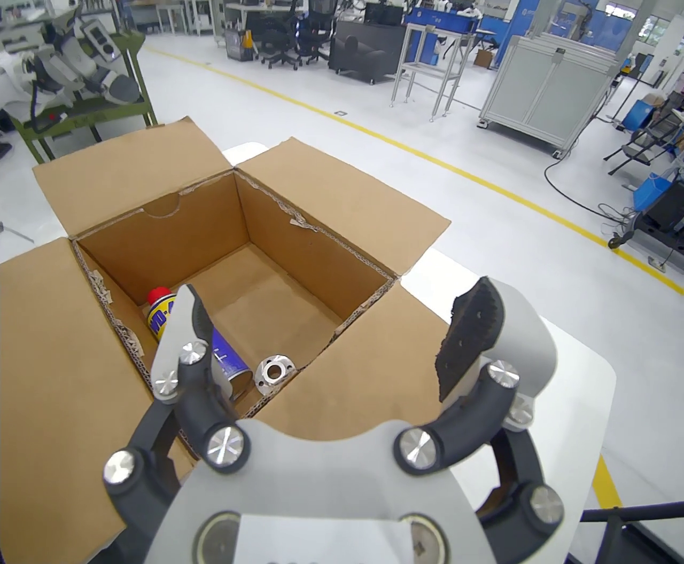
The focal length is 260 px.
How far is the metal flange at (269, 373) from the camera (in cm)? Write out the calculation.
True span ≈ 5.3 cm
Endpoints: (256, 387), (286, 357)
Apparent span = √((286 − 256)² + (387 − 357)²) = 42 px
Distance from the camera = focal length × true span ÷ apparent span = 260 × 5.3 ÷ 42 = 32.8 cm
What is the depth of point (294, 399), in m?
0.191
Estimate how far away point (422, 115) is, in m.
2.931
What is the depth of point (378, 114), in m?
2.818
